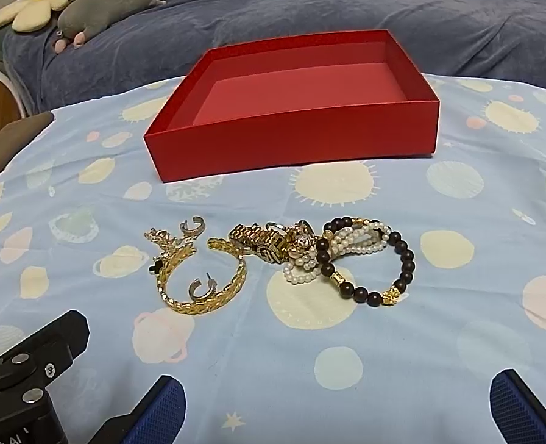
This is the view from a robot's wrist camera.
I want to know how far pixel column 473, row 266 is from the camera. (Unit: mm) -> 206 millimetres.
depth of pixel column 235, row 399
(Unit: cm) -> 17.3 centimetres.
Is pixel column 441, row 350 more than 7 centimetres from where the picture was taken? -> Yes.
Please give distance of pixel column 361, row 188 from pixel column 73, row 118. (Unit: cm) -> 48.5 centimetres.
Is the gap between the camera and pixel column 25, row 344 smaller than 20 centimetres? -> Yes.
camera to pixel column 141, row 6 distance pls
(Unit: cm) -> 115.7 centimetres.
